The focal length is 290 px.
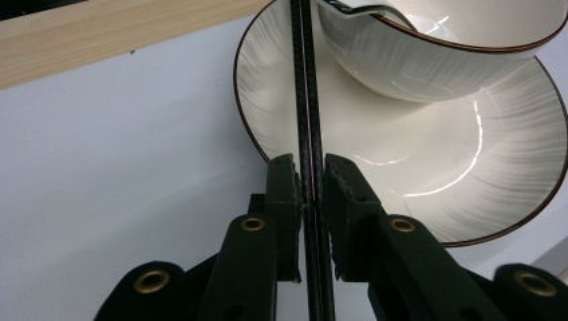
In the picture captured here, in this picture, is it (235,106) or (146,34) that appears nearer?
(235,106)

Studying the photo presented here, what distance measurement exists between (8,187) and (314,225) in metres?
0.164

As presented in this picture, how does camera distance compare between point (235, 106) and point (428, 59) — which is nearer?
point (428, 59)

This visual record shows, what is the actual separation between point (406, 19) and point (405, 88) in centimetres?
3.1

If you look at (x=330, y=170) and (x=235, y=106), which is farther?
(x=235, y=106)

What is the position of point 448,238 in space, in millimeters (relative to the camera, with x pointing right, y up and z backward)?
(71, -34, -125)

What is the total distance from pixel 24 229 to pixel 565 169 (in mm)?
265

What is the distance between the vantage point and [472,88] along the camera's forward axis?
134 mm

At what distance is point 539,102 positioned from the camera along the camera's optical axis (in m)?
0.166

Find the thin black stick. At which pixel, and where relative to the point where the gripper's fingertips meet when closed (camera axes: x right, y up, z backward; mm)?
[308, 142], offset (-1, 14, 11)

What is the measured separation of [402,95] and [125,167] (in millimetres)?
152

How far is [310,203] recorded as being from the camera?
0.094m

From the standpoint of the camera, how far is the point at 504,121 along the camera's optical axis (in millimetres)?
173

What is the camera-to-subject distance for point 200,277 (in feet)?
0.200

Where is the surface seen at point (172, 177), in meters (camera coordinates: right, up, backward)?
(-0.061, -0.009, -0.158)

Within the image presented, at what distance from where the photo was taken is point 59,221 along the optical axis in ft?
0.474

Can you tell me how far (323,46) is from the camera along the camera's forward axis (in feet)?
0.638

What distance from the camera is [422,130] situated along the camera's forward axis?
0.174 metres
